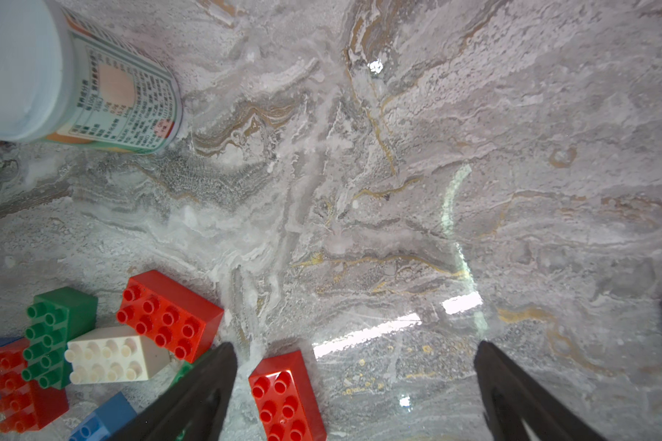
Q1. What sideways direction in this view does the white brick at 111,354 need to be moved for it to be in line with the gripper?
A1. right

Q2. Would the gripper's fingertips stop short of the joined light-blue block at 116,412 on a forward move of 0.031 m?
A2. yes

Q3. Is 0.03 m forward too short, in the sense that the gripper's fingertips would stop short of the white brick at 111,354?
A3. yes

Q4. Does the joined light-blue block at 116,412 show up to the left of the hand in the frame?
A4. yes

